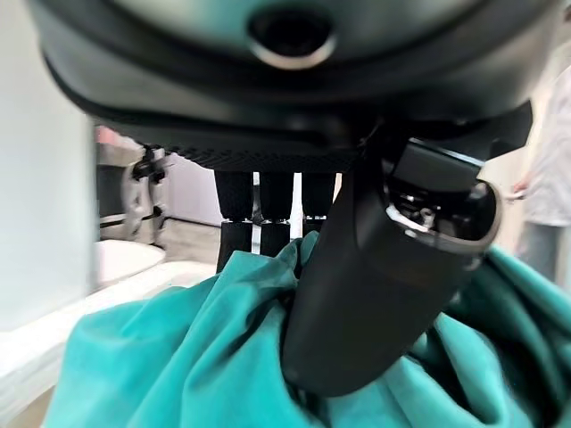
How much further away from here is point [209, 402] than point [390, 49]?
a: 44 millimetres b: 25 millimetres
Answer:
b
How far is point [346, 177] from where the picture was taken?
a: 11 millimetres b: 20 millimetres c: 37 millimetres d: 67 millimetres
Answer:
d
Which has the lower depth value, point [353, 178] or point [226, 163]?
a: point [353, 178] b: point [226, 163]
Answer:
a
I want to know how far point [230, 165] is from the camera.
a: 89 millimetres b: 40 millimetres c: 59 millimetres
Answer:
a
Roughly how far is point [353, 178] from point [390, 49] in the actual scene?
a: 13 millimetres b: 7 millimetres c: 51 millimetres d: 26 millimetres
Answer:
d
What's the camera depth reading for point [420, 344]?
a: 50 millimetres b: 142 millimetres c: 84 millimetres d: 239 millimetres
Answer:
c
